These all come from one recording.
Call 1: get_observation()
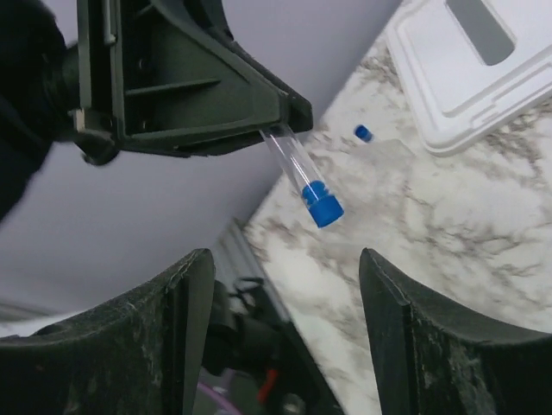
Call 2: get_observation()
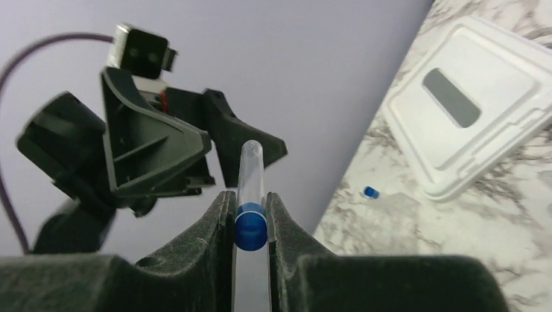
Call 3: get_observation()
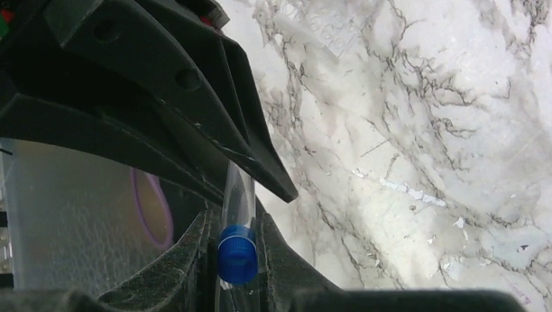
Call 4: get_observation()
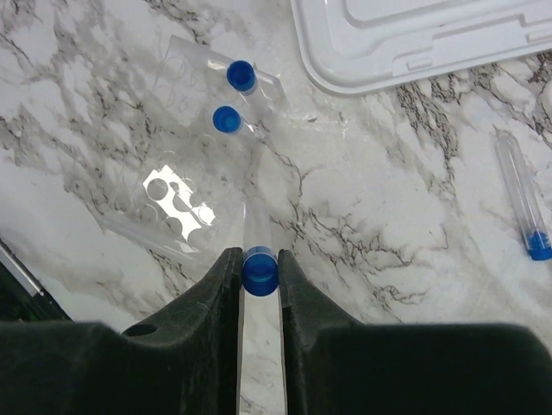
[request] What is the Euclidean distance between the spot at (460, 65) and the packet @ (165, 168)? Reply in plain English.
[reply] I'd say 21.3 cm.
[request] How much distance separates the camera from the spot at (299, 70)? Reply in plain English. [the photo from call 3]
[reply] 42.7 cm, roughly.
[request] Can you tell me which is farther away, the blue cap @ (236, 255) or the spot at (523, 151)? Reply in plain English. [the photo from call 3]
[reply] The spot at (523, 151) is more distant.
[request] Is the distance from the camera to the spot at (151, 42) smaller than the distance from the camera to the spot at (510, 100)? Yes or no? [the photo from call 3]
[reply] yes
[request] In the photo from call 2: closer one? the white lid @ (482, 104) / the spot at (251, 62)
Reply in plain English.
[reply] Closer: the white lid @ (482, 104)
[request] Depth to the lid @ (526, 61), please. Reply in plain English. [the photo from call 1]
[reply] I'd say 34.3 cm.
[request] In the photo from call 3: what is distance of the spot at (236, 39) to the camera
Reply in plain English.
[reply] The camera is 47.9 cm from the spot at (236, 39).
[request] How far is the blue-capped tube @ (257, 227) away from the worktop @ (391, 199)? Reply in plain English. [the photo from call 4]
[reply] Somewhere around 9.6 cm.
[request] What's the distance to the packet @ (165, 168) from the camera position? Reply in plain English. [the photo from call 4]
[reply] The depth is 27.6 cm.
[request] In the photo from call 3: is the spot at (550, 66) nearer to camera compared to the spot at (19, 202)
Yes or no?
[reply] yes
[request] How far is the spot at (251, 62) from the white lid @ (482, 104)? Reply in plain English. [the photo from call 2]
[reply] About 41.6 cm apart.
